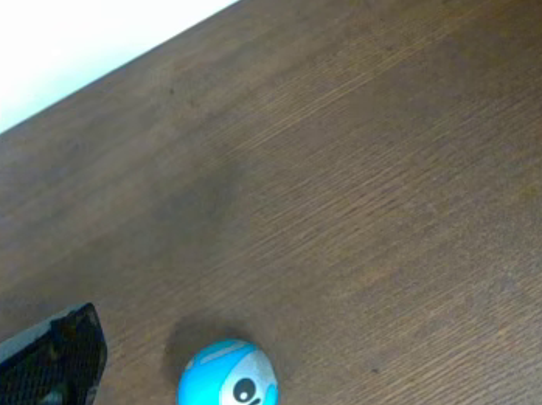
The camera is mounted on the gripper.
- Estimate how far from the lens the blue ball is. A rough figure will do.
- 28 centimetres
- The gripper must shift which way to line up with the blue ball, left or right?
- Left
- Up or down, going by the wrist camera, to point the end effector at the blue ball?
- Down
